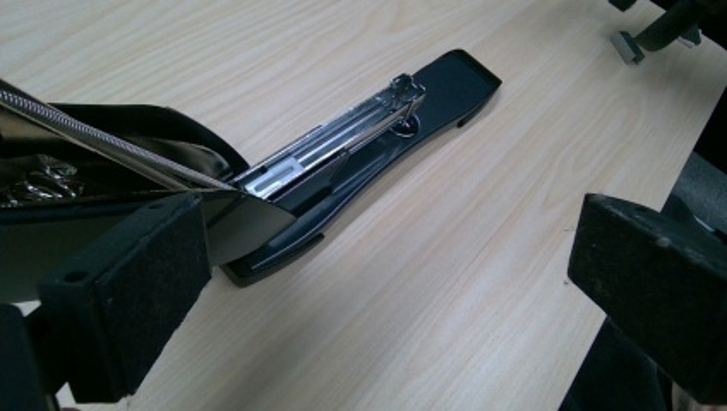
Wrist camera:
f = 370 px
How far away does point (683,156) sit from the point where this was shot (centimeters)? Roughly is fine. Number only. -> 30
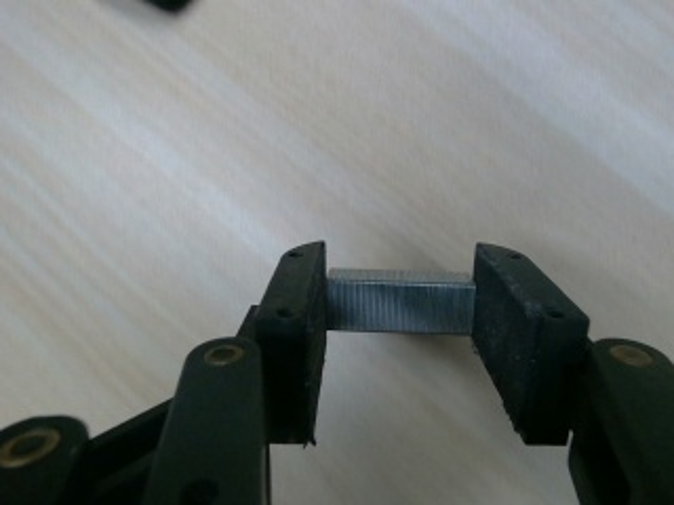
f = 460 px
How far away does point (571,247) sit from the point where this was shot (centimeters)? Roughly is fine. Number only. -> 12
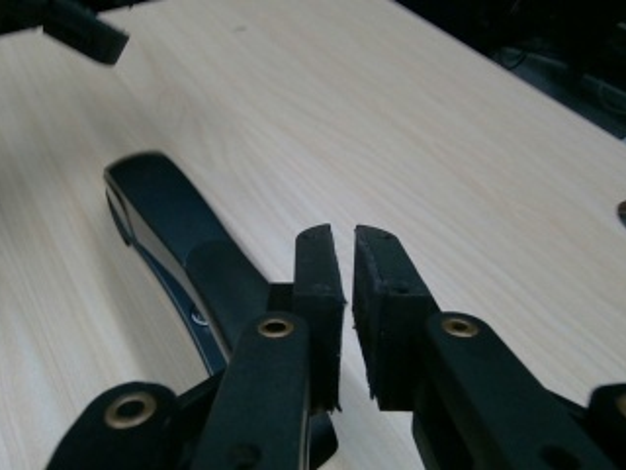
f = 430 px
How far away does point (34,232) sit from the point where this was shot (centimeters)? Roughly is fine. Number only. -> 31
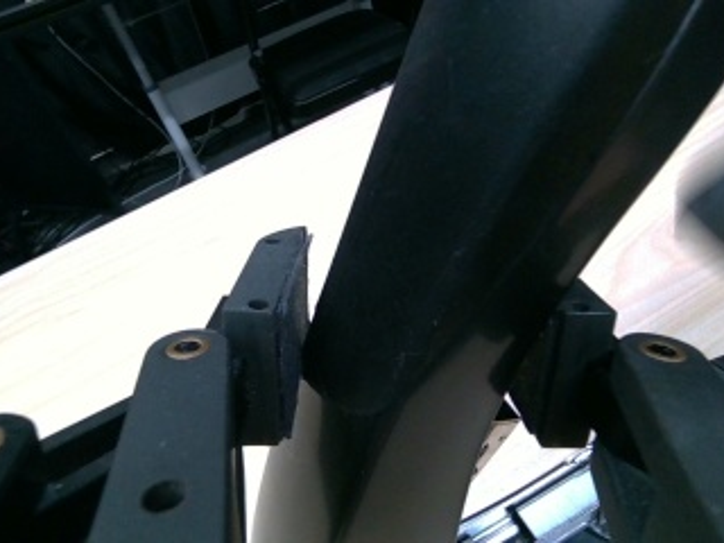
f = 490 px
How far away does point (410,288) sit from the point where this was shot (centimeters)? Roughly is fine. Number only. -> 7
